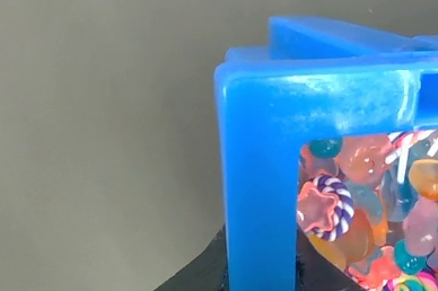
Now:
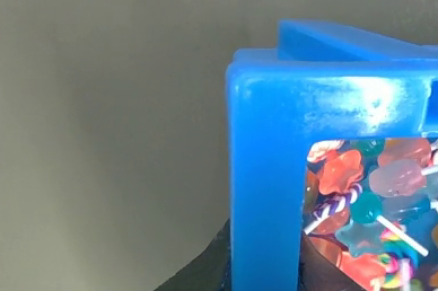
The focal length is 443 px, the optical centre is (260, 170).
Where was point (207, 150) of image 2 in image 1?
hidden
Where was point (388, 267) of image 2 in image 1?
out of view
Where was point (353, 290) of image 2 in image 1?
on the gripper
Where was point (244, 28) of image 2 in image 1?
hidden
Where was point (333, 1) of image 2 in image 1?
hidden
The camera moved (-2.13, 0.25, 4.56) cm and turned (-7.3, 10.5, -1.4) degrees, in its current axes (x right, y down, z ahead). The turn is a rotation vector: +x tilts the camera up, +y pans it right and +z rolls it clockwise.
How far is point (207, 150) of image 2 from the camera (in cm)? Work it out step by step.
Match in image 1: hidden, so can't triangulate
Estimated depth ≈ 22.6 cm
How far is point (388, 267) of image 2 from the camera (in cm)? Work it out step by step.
Match in image 1: out of view, so can't triangulate
Estimated depth ≈ 21.1 cm
